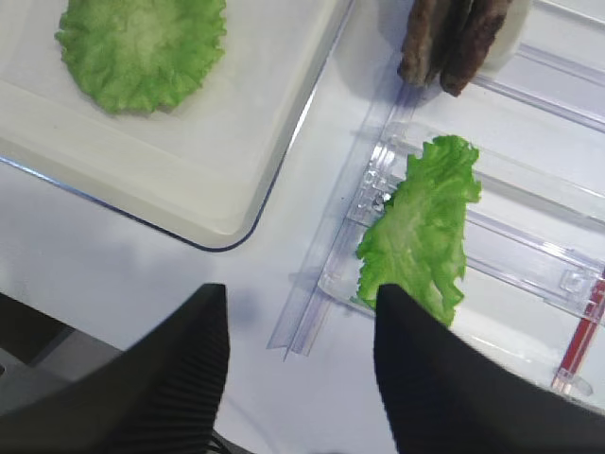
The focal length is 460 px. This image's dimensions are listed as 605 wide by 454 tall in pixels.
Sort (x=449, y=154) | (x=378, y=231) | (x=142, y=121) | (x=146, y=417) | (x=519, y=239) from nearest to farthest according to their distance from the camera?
1. (x=146, y=417)
2. (x=449, y=154)
3. (x=378, y=231)
4. (x=519, y=239)
5. (x=142, y=121)

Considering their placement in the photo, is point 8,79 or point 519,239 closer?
point 519,239

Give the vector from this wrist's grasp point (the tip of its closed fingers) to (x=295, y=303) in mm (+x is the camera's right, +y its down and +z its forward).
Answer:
(-6, 38, 197)

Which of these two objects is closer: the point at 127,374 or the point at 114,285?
the point at 127,374

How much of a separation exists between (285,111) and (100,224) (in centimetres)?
15.5

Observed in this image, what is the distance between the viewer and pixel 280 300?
321 mm

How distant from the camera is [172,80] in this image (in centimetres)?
30.9

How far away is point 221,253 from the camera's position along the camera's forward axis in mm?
325

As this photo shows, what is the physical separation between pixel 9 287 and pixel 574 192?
0.398 meters

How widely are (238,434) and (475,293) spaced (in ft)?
0.616

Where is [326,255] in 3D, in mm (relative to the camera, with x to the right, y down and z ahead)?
(15, 30, 318)

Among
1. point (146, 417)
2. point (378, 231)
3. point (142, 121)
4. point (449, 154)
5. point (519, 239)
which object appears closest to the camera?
point (146, 417)

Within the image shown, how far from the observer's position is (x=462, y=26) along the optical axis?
240mm

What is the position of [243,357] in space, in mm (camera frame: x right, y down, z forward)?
(-43, 101, 322)

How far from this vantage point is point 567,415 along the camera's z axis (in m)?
0.062

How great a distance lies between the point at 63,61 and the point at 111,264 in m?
0.143

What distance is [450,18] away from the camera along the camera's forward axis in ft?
0.805

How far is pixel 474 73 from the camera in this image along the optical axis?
0.240 metres

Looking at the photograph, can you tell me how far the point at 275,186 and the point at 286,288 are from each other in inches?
2.82

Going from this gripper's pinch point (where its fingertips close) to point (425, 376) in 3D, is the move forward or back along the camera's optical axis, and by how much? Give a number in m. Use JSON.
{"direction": "back", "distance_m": 0.043}

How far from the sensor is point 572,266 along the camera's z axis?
30.2 centimetres

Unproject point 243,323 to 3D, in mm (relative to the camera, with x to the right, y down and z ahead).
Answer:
(-43, 77, 323)

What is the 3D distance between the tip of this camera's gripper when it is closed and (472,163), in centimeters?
13.9

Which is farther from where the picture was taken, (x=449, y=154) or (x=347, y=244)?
(x=347, y=244)

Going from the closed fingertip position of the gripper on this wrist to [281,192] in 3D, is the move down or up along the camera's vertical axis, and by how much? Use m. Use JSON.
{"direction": "up", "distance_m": 0.039}

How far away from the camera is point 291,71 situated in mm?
319

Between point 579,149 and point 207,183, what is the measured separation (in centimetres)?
24.9
